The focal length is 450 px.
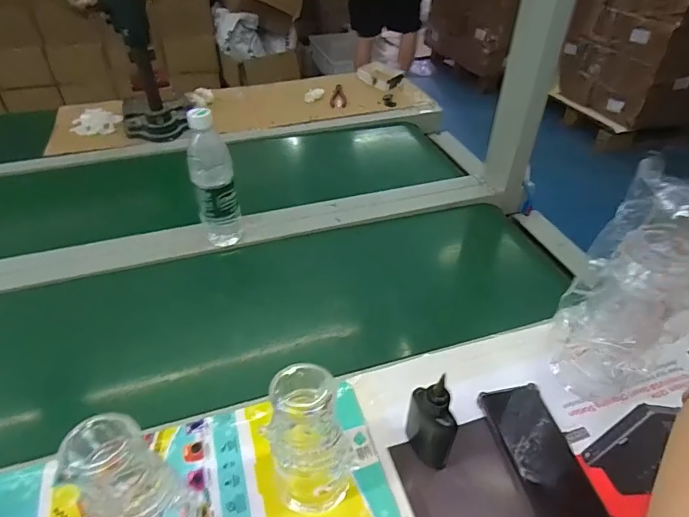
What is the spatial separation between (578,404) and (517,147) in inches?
19.12

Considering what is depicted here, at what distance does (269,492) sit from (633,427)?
1.393 feet

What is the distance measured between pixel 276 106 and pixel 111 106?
0.447 metres

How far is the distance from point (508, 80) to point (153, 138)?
2.663 feet

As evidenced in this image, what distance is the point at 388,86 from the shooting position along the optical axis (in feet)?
4.195

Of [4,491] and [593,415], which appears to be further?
[593,415]

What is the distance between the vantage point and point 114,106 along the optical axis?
122.1 centimetres

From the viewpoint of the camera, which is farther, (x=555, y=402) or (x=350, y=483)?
(x=555, y=402)

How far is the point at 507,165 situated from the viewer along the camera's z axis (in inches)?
34.13

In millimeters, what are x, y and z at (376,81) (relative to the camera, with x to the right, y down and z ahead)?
(92, -512, 1292)

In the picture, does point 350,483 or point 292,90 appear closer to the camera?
point 350,483

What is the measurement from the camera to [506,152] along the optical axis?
2.807 ft

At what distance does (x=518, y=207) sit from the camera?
3.068 feet

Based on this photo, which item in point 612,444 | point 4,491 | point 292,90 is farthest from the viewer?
point 292,90

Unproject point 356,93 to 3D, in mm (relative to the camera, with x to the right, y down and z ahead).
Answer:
(34, -465, 1266)

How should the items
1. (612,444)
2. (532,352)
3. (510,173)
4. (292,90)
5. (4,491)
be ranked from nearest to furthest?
1. (4,491)
2. (612,444)
3. (532,352)
4. (510,173)
5. (292,90)

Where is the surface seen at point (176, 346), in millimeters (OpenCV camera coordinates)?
(-355, 186, 946)

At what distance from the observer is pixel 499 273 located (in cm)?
92.6

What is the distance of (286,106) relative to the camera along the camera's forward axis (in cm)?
121.7

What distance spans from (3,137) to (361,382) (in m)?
1.094

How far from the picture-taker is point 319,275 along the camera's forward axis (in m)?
0.957

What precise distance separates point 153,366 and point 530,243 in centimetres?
81.1

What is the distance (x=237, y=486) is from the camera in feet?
1.554
